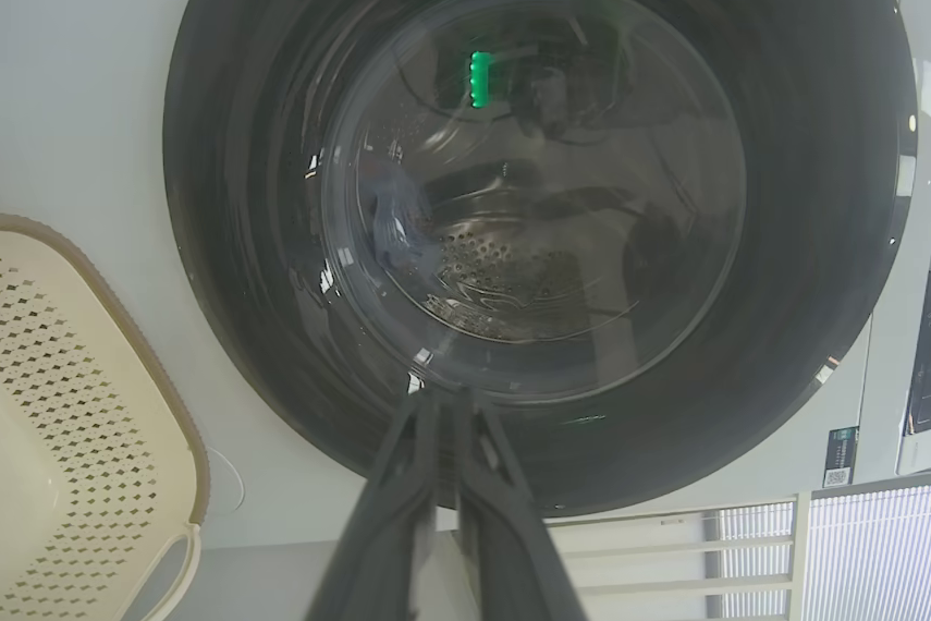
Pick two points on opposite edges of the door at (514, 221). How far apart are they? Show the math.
Actual size: about 47.4 cm
Edges: (172, 221), (897, 221)
Size in the image = 897 - 172 = 725 px
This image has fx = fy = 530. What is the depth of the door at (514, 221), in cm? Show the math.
Distance from the camera = focal length * actual size / size in the image = 530 * 47.4 / 725 = 34.7 cm
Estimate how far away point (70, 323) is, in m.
0.419
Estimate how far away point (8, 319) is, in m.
0.415
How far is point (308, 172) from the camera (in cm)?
36.9
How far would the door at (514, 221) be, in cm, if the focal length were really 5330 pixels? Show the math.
Distance from the camera = focal length * actual size / size in the image = 5330 * 47.4 / 725 = 348.5 cm
